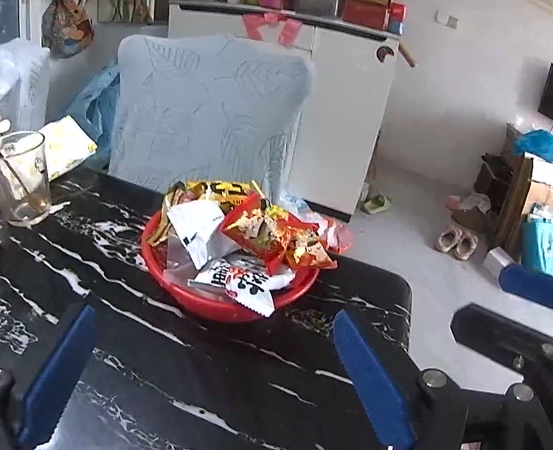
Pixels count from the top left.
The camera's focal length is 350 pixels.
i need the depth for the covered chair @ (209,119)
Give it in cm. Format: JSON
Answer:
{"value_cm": 68.6}
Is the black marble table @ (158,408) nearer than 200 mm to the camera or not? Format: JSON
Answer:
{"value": false}
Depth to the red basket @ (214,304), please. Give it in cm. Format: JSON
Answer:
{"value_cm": 27.4}
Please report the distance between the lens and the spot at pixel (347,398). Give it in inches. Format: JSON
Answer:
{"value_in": 11.2}
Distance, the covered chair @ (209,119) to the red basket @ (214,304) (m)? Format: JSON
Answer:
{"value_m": 0.507}
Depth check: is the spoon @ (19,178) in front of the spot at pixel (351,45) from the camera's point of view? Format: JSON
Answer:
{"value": true}
